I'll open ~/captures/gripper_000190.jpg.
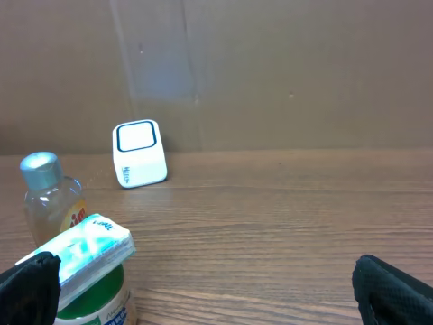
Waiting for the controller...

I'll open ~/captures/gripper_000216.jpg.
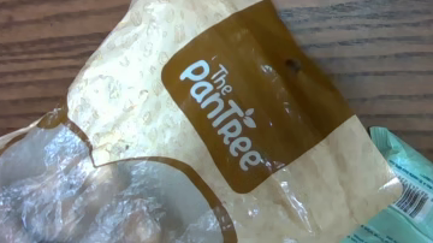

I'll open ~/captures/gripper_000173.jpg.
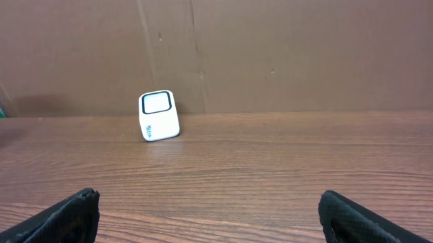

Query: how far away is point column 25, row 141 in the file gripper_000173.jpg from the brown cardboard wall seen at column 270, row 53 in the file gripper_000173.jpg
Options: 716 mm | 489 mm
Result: 716 mm
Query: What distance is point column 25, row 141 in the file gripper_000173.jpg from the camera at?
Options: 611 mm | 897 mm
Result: 611 mm
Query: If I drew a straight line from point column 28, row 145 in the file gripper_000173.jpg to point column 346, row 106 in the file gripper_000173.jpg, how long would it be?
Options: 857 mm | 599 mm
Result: 857 mm
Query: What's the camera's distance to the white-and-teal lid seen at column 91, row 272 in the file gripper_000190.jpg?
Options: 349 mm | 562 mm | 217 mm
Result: 217 mm
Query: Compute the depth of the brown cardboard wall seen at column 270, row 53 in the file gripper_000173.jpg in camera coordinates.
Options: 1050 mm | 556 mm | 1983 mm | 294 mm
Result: 556 mm
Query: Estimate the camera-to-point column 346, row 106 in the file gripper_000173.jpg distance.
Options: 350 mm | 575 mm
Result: 575 mm
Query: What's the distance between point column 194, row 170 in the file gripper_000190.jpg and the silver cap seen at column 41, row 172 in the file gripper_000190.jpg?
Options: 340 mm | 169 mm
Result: 340 mm
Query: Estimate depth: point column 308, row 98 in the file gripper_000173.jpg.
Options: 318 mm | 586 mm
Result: 586 mm
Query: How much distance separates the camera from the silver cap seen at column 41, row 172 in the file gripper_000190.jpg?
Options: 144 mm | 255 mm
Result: 255 mm
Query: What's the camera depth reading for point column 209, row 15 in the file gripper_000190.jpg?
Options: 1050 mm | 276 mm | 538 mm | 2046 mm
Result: 538 mm
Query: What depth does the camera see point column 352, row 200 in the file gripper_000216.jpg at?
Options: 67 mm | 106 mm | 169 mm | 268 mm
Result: 169 mm
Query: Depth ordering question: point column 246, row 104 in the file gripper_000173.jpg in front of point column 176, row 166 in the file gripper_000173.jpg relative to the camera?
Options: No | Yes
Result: No
